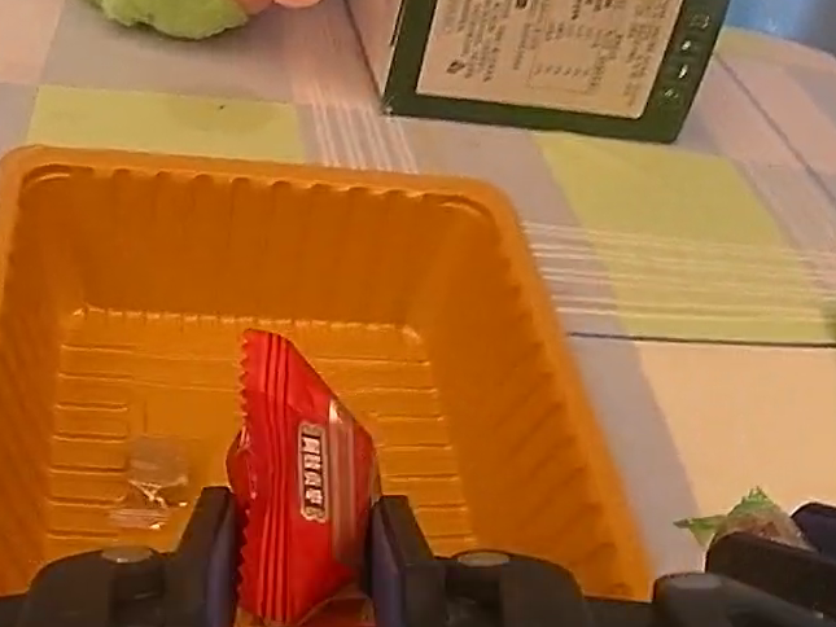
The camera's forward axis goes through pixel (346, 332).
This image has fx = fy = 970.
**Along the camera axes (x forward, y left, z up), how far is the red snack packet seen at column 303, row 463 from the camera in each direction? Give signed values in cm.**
(14.7, 0.1, -2.8)

